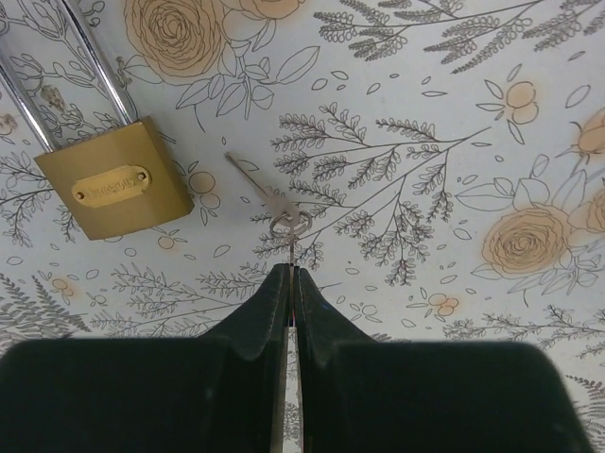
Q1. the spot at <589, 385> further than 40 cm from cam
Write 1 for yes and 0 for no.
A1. 0

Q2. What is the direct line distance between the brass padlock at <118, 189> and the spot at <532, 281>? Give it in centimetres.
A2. about 20.6 cm

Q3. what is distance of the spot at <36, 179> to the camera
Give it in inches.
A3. about 7.1 in

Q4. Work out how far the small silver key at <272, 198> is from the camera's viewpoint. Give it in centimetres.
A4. about 17.6 cm

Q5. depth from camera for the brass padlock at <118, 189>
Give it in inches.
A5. about 6.3 in

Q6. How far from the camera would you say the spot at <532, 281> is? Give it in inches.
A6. about 7.4 in

